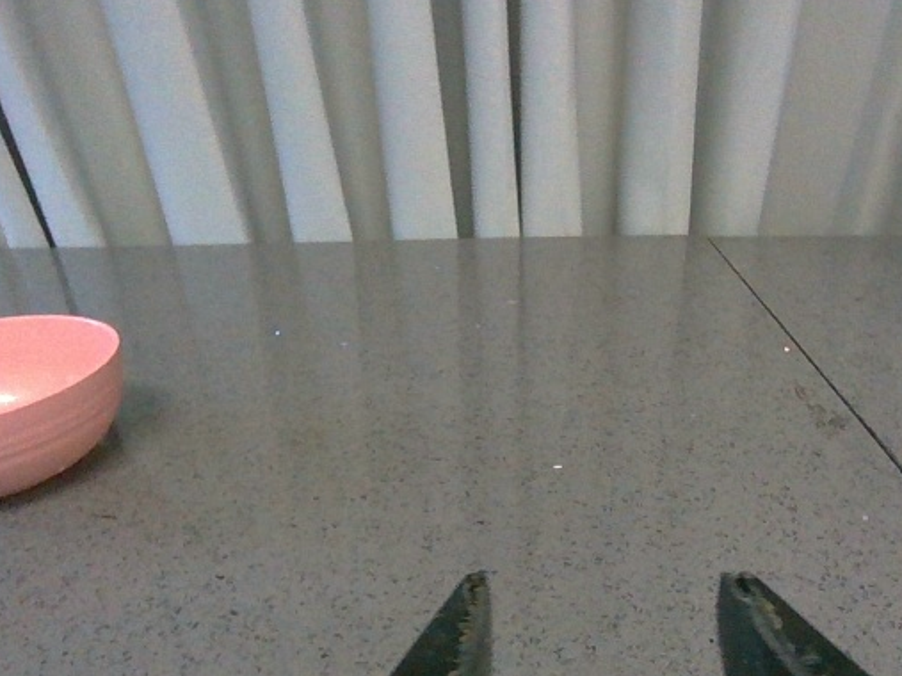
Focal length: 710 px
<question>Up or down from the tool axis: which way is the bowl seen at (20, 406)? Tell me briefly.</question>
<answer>Shift down.</answer>
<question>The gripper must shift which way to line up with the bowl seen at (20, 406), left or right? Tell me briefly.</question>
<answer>Left, that's it.</answer>
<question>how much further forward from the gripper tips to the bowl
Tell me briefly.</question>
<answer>It's 18.9 cm.</answer>
